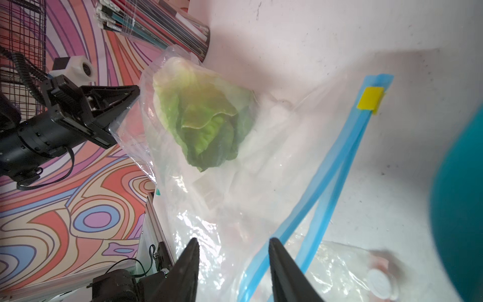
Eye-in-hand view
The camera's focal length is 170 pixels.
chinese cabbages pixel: x=204, y=117
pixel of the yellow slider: x=370, y=100
